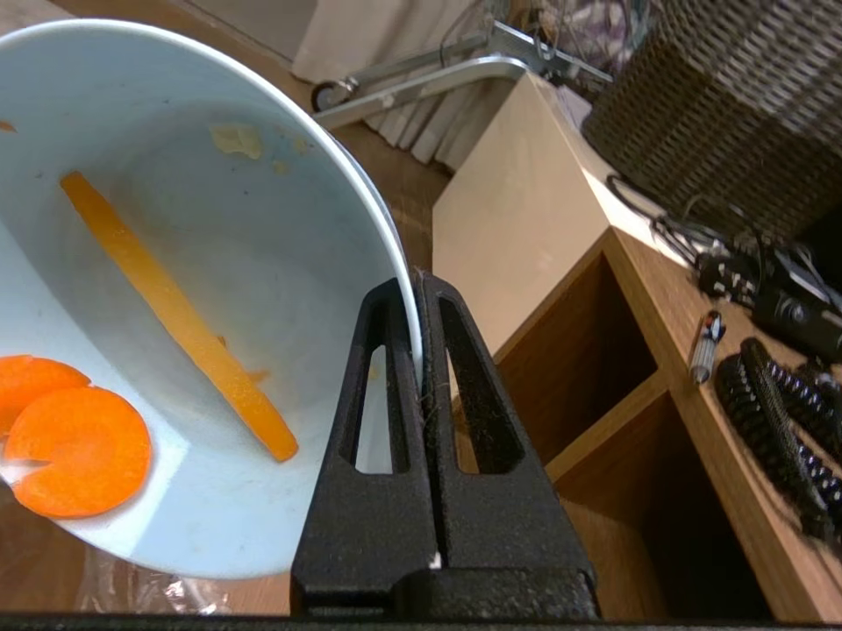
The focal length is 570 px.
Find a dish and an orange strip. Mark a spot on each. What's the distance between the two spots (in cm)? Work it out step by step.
Dish: pixel (135, 202), depth ~ 15.4 cm
Orange strip: pixel (178, 320), depth ~ 16.2 cm
Gap in the image plane ~ 3.3 cm
Depth gap = 16.2 - 15.4 = 0.8 cm
Straight-line distance = sqrt(gap in the image plane**2 + depth gap**2) = sqrt(3.3**2 + 0.8**2) = 3.4 cm
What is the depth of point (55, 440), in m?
0.136
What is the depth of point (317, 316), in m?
0.162
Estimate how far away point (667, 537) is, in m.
0.442
